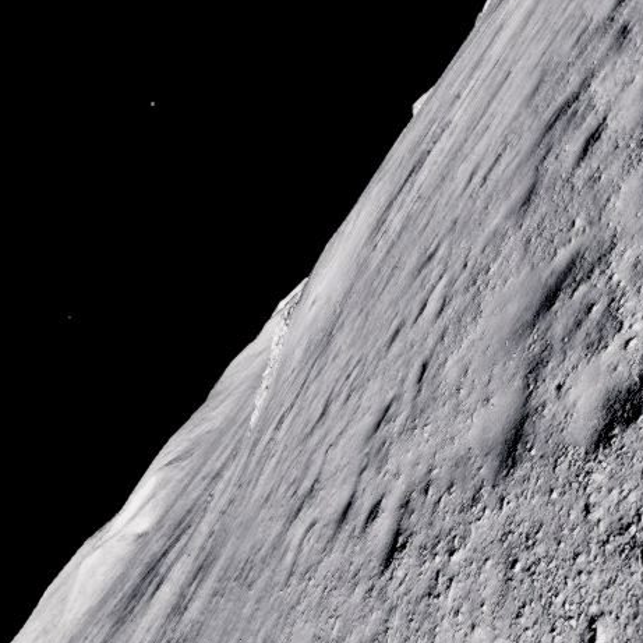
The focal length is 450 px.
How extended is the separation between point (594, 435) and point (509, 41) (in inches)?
680

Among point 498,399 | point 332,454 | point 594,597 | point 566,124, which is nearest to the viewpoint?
point 594,597

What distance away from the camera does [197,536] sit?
32452 mm

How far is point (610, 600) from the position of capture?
2.62 meters

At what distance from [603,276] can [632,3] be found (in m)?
5.54

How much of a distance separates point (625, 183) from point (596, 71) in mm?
3364

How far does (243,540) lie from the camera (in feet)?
48.8

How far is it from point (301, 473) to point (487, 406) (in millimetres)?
7837

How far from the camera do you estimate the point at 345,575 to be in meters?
6.27

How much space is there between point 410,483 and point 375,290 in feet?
31.1

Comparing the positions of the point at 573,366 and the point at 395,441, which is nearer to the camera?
the point at 573,366

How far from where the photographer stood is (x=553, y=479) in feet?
11.6

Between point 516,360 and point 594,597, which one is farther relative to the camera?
point 516,360

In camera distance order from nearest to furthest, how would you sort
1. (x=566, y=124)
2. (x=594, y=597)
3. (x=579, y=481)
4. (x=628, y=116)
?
(x=594, y=597)
(x=579, y=481)
(x=628, y=116)
(x=566, y=124)

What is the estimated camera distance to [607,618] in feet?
8.48

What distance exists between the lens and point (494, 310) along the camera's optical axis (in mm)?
5997

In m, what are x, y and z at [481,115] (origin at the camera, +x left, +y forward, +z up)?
(-4.70, 13.15, 6.00)

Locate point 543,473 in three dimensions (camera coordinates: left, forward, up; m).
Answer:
(-1.85, 3.65, -1.27)

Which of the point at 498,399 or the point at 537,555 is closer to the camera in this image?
the point at 537,555

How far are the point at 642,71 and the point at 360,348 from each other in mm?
8530

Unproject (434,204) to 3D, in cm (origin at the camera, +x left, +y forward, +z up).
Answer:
(-330, 1299, 337)

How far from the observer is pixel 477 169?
10420 millimetres

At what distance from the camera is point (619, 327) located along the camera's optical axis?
3.66 metres
